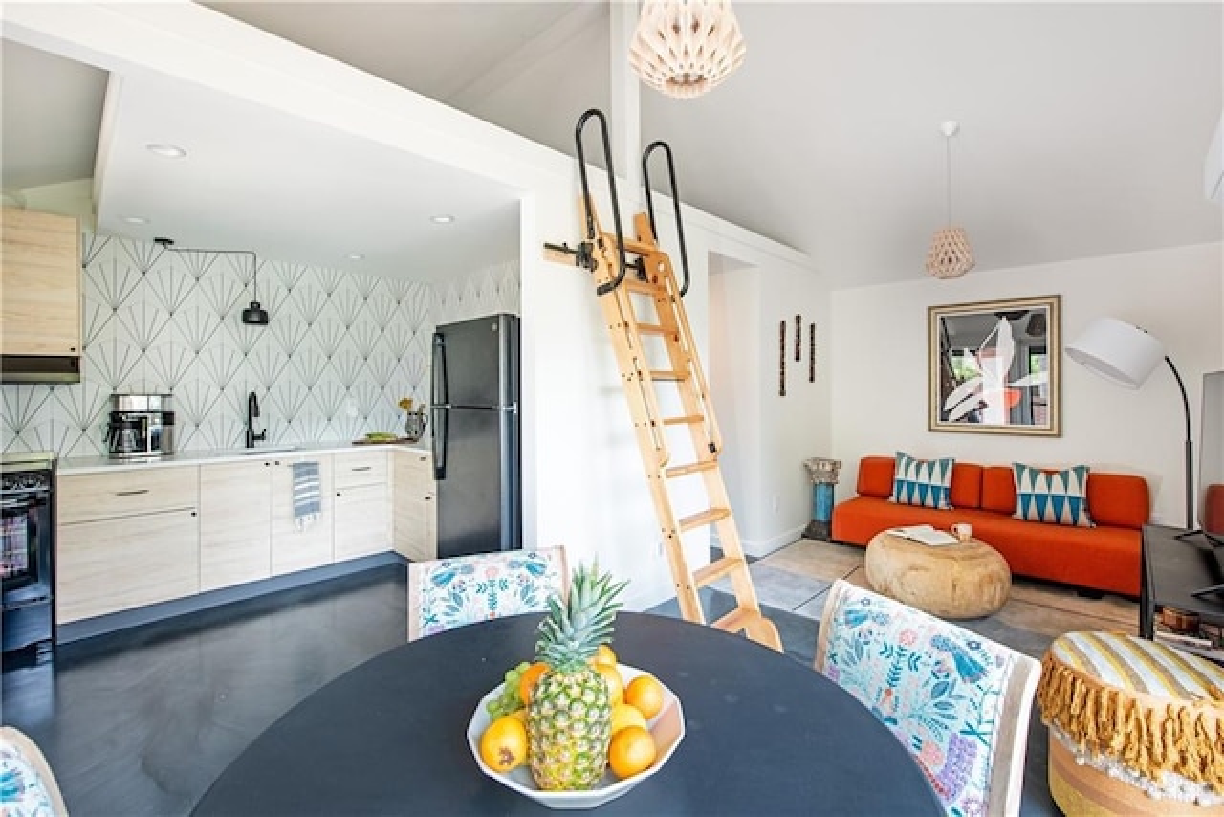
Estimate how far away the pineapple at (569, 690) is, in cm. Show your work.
Endpoints: (583, 566), (562, 791)
Real size ≈ 30.5 cm
Size in the image = sqrt((583 - 562)^2 + (791 - 566)^2) = 226 px
Focal length ≈ 530 px
Distance from the camera = focal length * real size / size in the image = 530 * 30.5 / 226 = 71.5 cm
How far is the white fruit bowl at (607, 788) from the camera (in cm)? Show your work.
Endpoints: (474, 759), (685, 721)
Real size ≈ 31.0 cm
Size in the image = sqrt((685 - 474)^2 + (759 - 721)^2) = 214 px
Distance from the camera = focal length * real size / size in the image = 530 * 31.0 / 214 = 76.8 cm
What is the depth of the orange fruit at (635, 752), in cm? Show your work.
Endpoints: (630, 726), (630, 777)
Real size ≈ 7.3 cm
Size in the image = 777 - 726 = 51 px
Distance from the camera = focal length * real size / size in the image = 530 * 7.3 / 51 = 75.9 cm
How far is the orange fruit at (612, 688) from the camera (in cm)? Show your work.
Endpoints: (599, 663), (618, 704)
Real size ≈ 7.4 cm
Size in the image = sqrt((618 - 599)^2 + (704 - 663)^2) = 45 px
Distance from the camera = focal length * real size / size in the image = 530 * 7.4 / 45 = 87.2 cm
